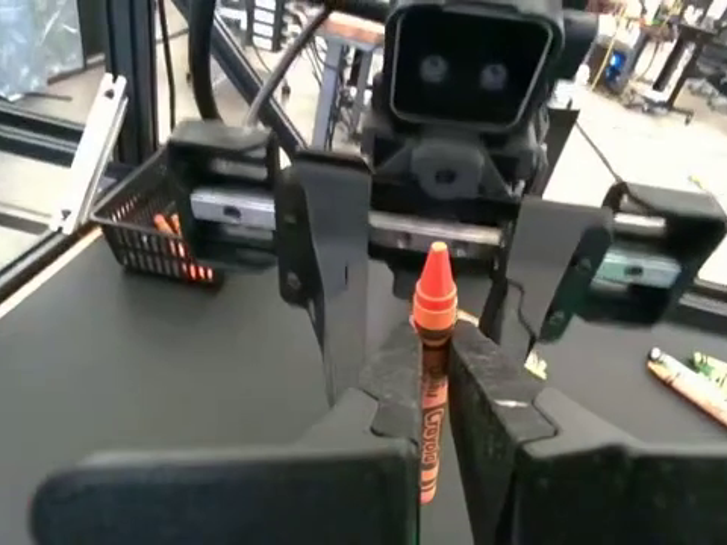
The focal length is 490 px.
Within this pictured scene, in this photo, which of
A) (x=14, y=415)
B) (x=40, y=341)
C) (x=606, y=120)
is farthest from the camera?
(x=606, y=120)

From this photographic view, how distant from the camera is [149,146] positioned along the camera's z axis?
0.50 metres

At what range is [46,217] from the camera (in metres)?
1.76

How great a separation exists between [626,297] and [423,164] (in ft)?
0.31

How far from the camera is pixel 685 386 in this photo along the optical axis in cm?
41.2

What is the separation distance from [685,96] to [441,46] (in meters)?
6.05

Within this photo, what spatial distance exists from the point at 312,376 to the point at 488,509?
0.29 m

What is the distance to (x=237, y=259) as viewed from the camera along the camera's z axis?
19.3 cm

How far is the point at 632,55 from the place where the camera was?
4761 millimetres

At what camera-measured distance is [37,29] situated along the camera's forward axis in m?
2.47

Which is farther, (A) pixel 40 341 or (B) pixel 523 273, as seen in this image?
(A) pixel 40 341

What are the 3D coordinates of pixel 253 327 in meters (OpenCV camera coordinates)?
(-0.084, 0.043, 0.385)

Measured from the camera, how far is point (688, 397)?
0.41 metres

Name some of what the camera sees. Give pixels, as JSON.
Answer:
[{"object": "held orange crayon", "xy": [429, 377]}]

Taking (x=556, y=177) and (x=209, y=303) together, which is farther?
(x=556, y=177)

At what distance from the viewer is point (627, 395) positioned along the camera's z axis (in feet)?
1.31

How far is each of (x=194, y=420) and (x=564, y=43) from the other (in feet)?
0.93

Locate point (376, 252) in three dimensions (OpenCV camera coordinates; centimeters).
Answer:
(0.5, -0.8, 18.4)
